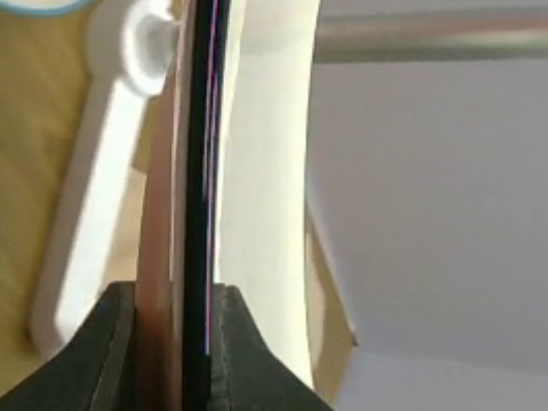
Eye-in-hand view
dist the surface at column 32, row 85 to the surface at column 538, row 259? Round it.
Best guess: 52 centimeters.
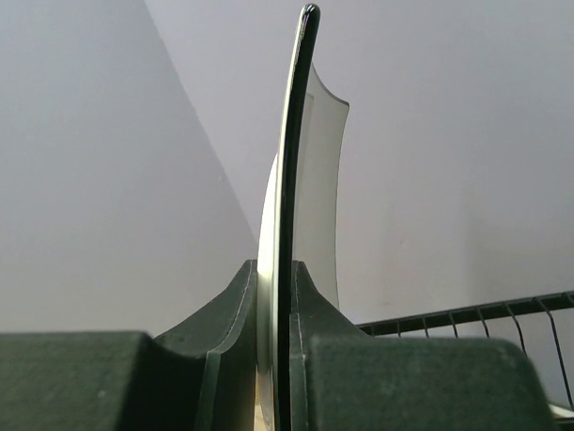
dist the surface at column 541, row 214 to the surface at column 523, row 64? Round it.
Best guess: 16 centimeters.
